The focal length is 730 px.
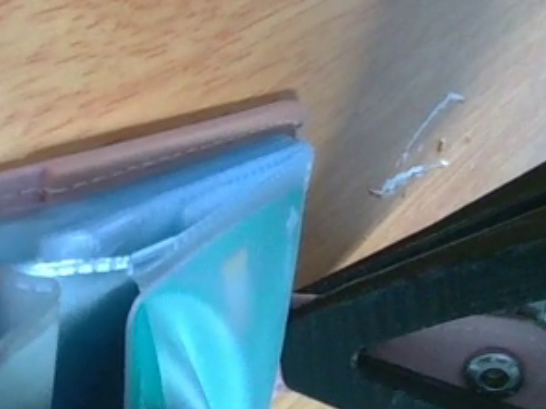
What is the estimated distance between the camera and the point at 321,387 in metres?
0.139

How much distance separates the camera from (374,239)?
0.184m

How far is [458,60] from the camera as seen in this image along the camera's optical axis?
0.624 feet

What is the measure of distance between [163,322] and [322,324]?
5.0cm

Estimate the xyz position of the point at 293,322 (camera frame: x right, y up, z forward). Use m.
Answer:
(0.003, -0.022, 0.136)

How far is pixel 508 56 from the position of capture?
22.7 centimetres

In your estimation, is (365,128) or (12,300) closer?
(12,300)

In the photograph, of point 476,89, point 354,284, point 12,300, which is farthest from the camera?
point 476,89

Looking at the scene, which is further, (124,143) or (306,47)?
(306,47)

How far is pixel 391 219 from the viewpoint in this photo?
19.0cm

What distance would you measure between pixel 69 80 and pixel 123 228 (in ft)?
0.058

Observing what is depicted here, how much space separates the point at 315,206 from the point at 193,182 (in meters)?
0.058

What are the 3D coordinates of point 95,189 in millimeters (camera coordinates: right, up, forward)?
(-21, 2, 83)

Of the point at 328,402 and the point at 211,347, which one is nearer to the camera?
the point at 211,347

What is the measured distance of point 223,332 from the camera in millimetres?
107

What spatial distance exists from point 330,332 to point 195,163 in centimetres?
5.1

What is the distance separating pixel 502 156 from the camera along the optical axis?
267 mm

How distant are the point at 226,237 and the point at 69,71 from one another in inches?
1.29

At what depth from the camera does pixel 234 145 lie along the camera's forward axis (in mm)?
108

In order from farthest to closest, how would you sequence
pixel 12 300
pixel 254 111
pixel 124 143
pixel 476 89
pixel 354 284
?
pixel 476 89 > pixel 354 284 > pixel 254 111 > pixel 124 143 > pixel 12 300

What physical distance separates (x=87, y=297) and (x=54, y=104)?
0.022m

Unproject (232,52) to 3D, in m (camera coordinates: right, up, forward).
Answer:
(-0.006, 0.021, 0.104)

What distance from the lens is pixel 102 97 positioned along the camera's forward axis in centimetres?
8.4
